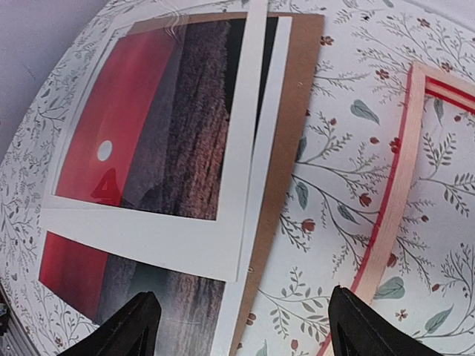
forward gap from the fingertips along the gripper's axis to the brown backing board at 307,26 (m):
0.242
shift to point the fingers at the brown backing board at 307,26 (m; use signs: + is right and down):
0.080, -0.139
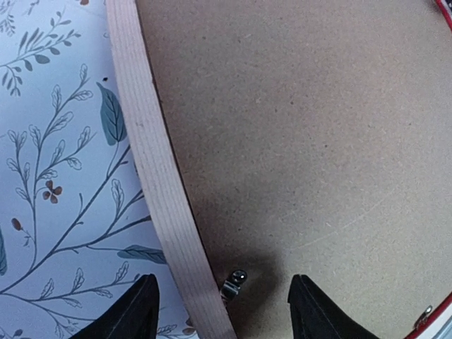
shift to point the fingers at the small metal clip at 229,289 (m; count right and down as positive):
0.002, 0.005
